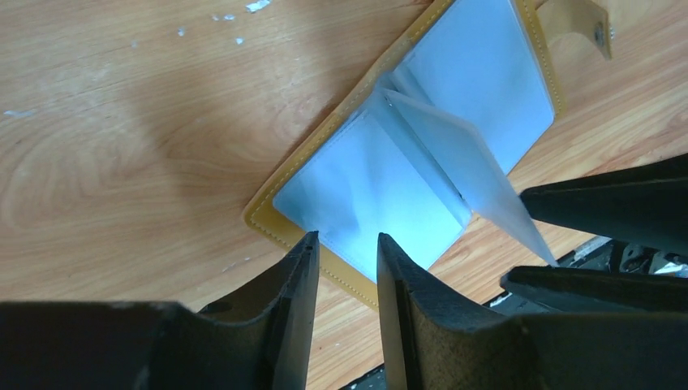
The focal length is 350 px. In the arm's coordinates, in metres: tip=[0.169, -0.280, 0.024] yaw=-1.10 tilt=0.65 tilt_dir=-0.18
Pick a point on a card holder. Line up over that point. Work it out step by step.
Card holder: at (405, 162)
Going straight down, the gripper lands at: (334, 225)
Offset right in the picture ≈ 0.035 m
Offset up in the picture ≈ 0.027 m
Picture right, in the arm's axes = (cos(yaw), sin(yaw)) = (cos(-1.10), sin(-1.10)) = (0.454, -0.891)
Picture up, in the arm's axes = (-sin(yaw), cos(yaw)) = (0.891, 0.454)
Move = offset right × picture right + offset up × picture up = 0.035 × (0.454, -0.891) + 0.027 × (0.891, 0.454) = (0.040, -0.019) m
Goal = tip + move = (0.169, -0.280) + (0.040, -0.019) = (0.209, -0.299) m
Distance to move = √(0.040² + (-0.019)²) = 0.044 m
Lined up before the move (within 0.02 m)? 0.044 ≥ 0.02, so no
